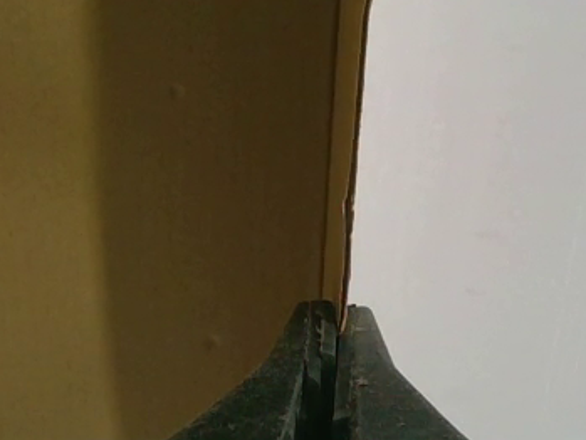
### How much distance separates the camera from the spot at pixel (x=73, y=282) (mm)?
189 millimetres

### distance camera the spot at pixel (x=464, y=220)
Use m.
0.531 metres

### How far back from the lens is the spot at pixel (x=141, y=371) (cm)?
19.4 centimetres

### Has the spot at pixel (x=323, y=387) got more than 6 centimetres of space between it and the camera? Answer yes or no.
Yes

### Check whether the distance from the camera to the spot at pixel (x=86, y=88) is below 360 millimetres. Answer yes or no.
Yes

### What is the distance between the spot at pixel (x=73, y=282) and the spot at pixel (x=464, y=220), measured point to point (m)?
0.388 metres

